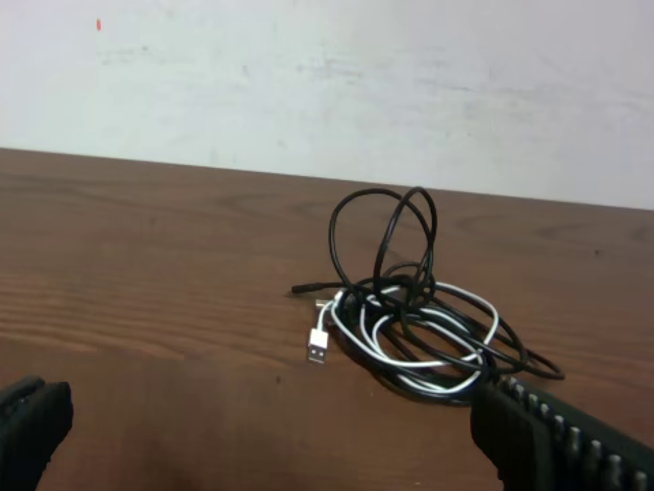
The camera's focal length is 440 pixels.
### What is the depth gap between the gripper fingertips and the small plug, along the approach direction only? Tell me briefly.
About 19 centimeters.

### How far to the side of the end effector does the small plug lie? Tell me briefly.
About 3 centimeters to the right.

